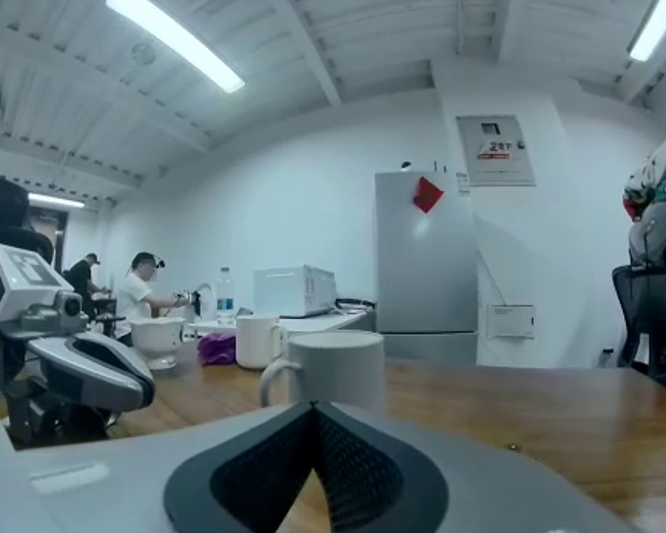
How far back from the lens is the mug at pixel (333, 365)? Use a full sentence.
=> The distance between the lens and the mug at pixel (333, 365) is 0.15 m.
How far back from the lens is the surface at (281, 278)? Use a full sentence.
=> The distance between the lens and the surface at (281, 278) is 1.13 m.
How far back from the lens is the surface at (464, 256)? Use a full sentence.
=> The distance between the lens and the surface at (464, 256) is 1.10 m.
How far back from the lens is the surface at (168, 184)? Use a full sentence.
=> The distance between the lens and the surface at (168, 184) is 2.92 m.
How far back from the lens is the surface at (361, 282)? Use a full sentence.
=> The distance between the lens and the surface at (361, 282) is 1.77 m.
How far back from the lens is the surface at (386, 182)? Use a full sentence.
=> The distance between the lens and the surface at (386, 182) is 1.21 m.
